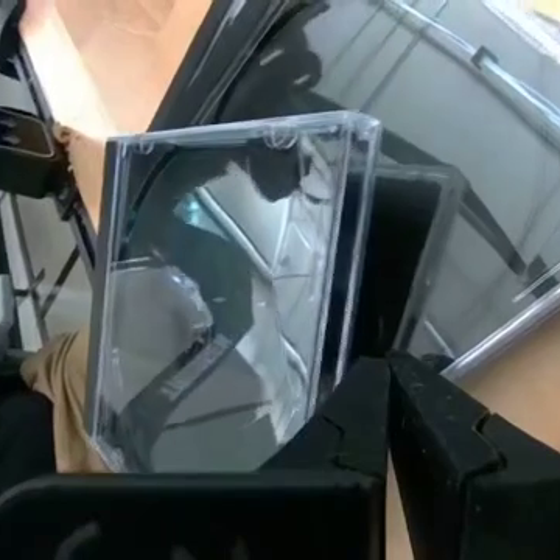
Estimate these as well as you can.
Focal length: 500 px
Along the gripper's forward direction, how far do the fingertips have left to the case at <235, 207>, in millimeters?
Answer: about 41 millimeters
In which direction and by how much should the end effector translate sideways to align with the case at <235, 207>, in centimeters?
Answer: left by 3.8 centimeters
